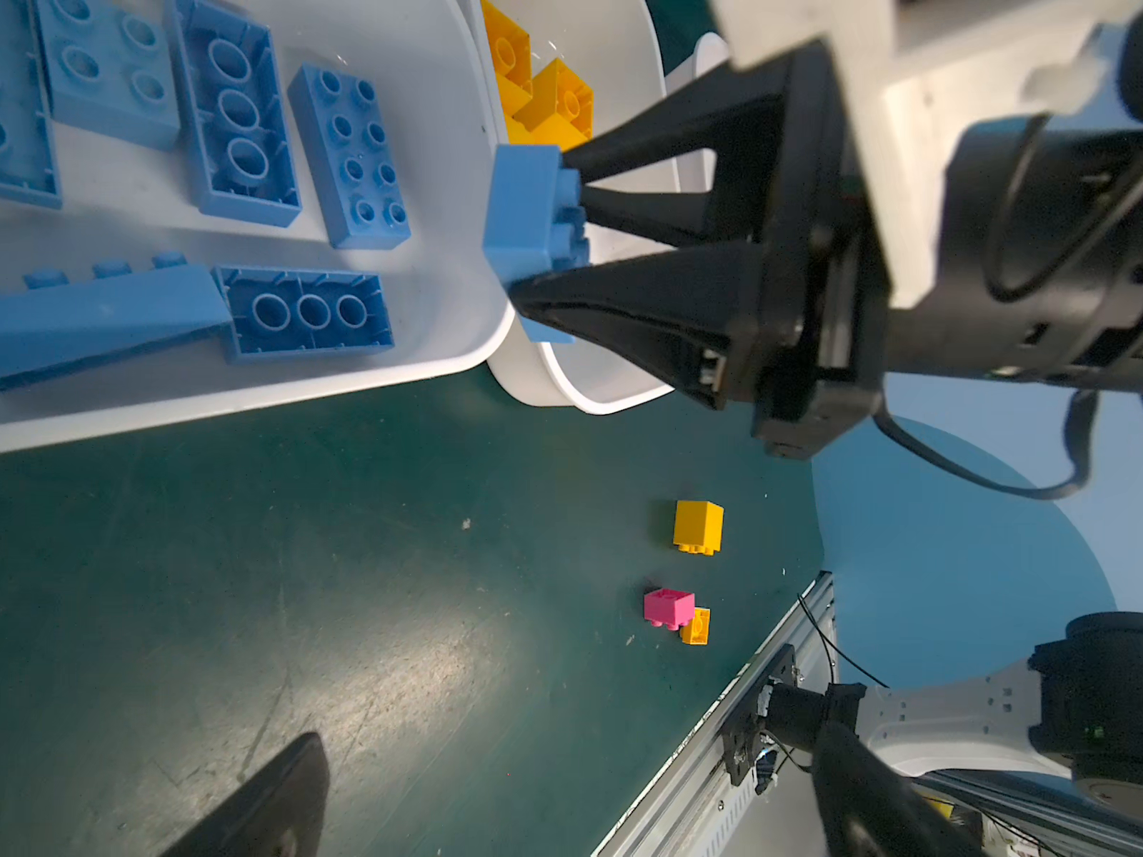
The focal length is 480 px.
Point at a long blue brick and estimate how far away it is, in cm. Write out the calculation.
Pixel: (333, 102)
Edge pixels: (309, 166), (389, 145)
Apparent size = sqrt((389 - 309)^2 + (166 - 145)^2) = 83 px
True size: about 3.6 cm
Depth = focal length * true size / apparent size = 480 * 3.6 / 83 = 20.8 cm
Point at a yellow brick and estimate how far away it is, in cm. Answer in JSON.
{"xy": [696, 513], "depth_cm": 43.3}
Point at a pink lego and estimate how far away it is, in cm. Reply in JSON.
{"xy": [667, 602], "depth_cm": 39.3}
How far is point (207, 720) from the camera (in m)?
0.191
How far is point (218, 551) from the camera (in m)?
0.195
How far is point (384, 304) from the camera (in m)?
0.218
